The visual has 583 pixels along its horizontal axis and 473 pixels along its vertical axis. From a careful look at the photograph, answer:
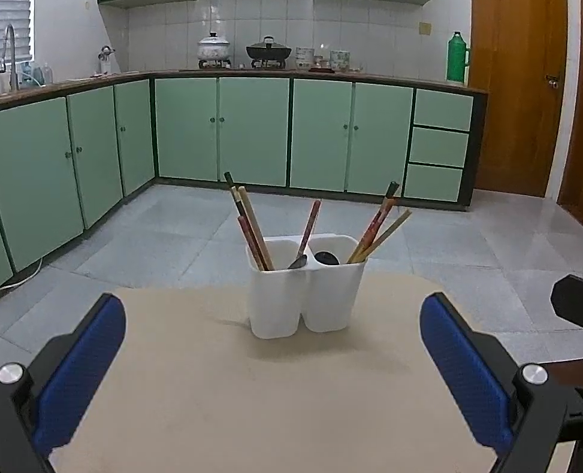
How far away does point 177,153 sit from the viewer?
7.754 ft

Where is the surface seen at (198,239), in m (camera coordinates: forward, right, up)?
(1.794, -0.464, -0.017)

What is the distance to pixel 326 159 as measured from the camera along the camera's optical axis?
2.221 m

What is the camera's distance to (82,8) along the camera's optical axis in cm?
188.0

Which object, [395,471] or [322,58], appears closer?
[395,471]

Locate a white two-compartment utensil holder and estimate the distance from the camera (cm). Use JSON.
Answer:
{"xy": [298, 294], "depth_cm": 45.7}

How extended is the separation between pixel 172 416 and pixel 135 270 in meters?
1.262

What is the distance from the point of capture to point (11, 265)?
1.214 m

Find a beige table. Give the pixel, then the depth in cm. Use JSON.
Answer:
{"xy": [271, 434], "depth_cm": 35.1}

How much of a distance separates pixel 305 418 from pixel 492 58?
2.791m

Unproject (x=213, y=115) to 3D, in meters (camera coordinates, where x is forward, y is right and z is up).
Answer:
(2.198, -0.495, 0.762)

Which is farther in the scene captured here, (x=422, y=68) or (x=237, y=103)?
(x=422, y=68)

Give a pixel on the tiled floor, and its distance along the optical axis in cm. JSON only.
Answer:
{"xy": [451, 249], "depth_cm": 178.0}

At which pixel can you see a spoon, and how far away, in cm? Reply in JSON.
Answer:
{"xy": [301, 258], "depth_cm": 43.5}

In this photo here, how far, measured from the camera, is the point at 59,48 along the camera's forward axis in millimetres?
1781

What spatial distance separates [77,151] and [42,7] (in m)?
1.078

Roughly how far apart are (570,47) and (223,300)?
3130 millimetres

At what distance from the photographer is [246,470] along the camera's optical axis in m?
0.309

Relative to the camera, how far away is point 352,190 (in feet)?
7.493

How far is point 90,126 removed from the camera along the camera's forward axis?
159.9 cm

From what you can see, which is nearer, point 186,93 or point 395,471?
point 395,471
